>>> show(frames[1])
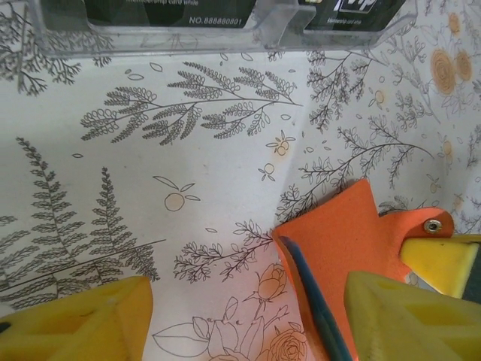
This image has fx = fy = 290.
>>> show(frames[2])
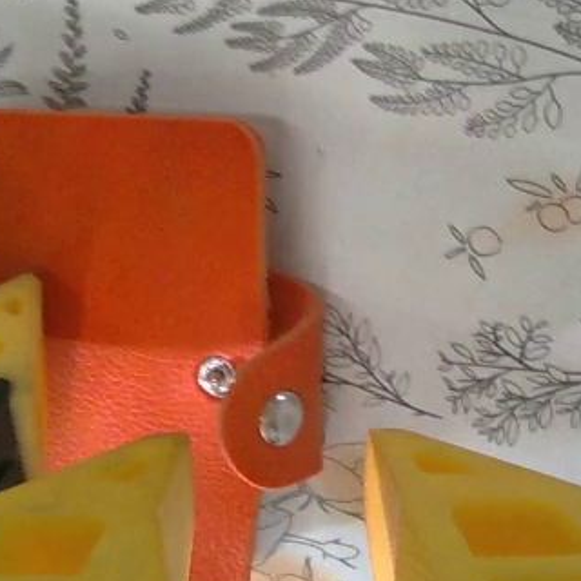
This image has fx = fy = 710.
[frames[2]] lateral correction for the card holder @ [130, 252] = Left.
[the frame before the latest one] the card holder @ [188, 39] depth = 132 mm.
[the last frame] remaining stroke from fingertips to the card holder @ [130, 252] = 59 mm.
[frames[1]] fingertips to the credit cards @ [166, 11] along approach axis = 66 mm.
